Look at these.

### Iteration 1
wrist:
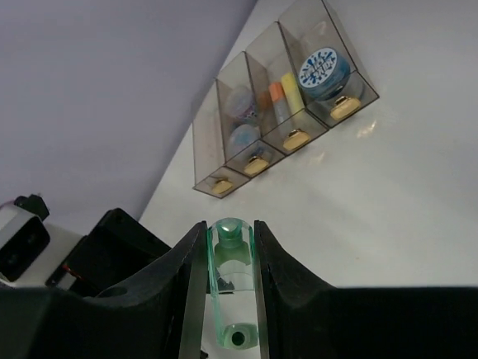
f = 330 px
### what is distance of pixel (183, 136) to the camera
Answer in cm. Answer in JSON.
{"answer_cm": 80.0}

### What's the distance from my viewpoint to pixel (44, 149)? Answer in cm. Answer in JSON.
{"answer_cm": 66.3}


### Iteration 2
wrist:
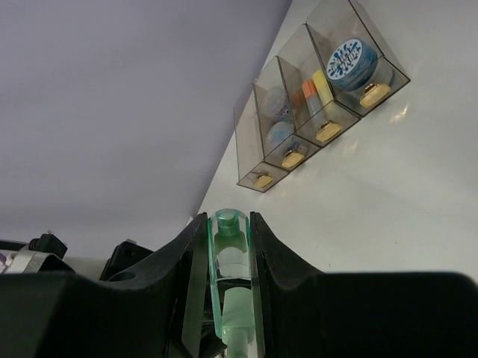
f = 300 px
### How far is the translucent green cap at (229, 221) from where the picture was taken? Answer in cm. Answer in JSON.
{"answer_cm": 13.7}

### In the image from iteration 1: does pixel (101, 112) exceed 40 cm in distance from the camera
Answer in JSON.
{"answer": true}

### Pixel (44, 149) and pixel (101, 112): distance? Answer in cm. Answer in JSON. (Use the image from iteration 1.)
{"answer_cm": 13.5}

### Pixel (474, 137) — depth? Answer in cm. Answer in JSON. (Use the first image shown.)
{"answer_cm": 32.8}

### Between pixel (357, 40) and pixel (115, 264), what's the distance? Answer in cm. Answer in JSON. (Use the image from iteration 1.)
{"answer_cm": 45.2}

